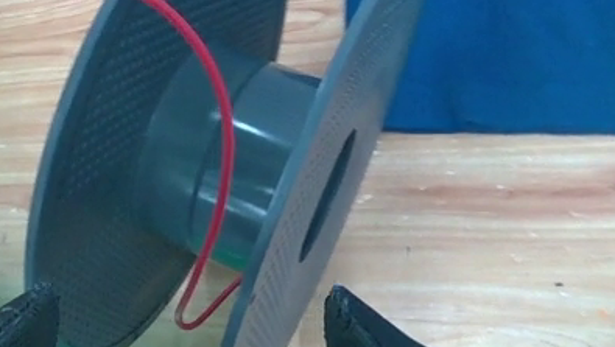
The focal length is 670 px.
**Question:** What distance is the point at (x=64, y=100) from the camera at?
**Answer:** 16.8 centimeters

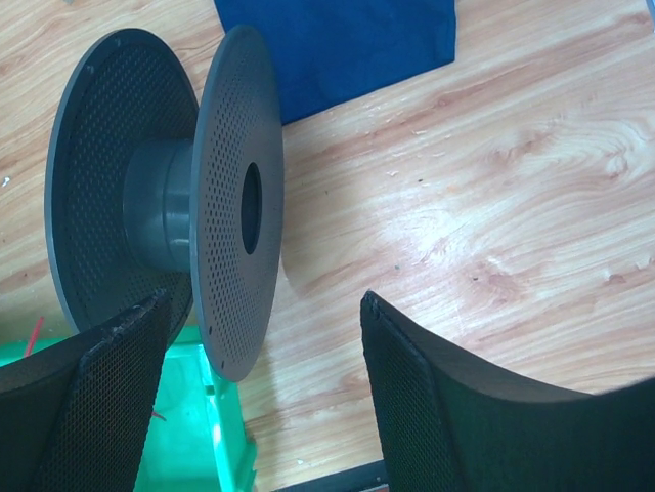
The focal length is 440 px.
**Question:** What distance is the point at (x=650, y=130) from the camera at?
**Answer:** 33.9 centimeters

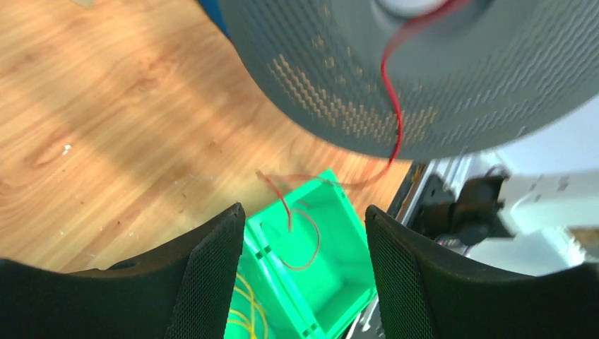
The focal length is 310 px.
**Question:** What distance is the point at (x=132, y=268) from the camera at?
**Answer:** 7.2 centimeters

